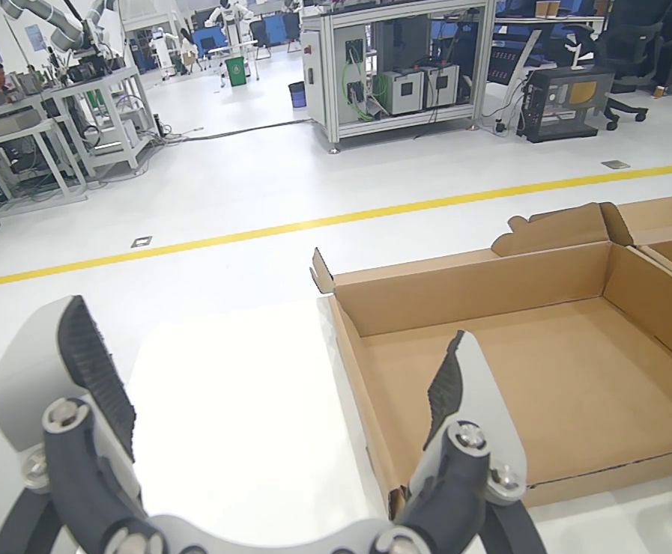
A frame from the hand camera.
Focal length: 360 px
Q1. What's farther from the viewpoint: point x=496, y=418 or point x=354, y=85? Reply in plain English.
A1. The farther one is point x=354, y=85.

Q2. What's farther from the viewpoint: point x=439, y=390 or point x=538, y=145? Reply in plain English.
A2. The farther one is point x=538, y=145.

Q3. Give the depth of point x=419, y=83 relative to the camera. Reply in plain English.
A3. Roughly 3.00m from the viewpoint.

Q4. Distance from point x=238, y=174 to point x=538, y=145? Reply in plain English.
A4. The distance is about 2.17m.

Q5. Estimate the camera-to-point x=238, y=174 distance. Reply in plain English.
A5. It's about 2.90m away.

